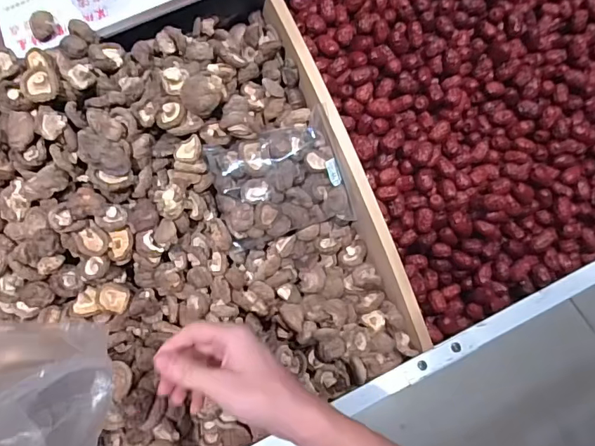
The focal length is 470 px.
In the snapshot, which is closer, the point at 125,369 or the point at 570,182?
the point at 125,369

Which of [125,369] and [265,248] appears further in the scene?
[265,248]

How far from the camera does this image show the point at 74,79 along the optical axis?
1.551 ft

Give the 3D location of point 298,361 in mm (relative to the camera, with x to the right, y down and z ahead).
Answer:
(1, 171, 584)

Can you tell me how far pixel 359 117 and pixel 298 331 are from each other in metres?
0.28

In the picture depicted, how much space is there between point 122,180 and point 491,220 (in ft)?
1.57

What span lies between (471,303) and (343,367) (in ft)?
0.63

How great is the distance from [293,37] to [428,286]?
366 millimetres

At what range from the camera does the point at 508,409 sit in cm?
154.6

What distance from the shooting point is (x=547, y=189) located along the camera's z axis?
66.2 centimetres

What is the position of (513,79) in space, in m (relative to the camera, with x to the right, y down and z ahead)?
(0.291, -0.193, 0.650)

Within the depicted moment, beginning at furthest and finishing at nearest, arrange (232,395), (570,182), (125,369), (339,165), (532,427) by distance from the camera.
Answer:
(532,427), (570,182), (339,165), (125,369), (232,395)

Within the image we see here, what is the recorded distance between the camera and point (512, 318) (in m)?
0.61

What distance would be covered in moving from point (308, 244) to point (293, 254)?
0.03 metres

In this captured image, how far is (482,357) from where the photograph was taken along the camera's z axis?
62.37 inches

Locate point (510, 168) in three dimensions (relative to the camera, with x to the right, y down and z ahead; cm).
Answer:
(28.0, -7.1, 63.6)

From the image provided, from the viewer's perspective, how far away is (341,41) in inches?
24.10

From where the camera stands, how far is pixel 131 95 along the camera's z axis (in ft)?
1.67

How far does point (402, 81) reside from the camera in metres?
0.61

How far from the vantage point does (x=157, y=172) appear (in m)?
0.54

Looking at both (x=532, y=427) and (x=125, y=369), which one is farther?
(x=532, y=427)

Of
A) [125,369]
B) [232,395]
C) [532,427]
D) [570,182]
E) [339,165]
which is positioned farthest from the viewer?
[532,427]

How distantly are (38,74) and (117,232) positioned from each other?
17.7 cm
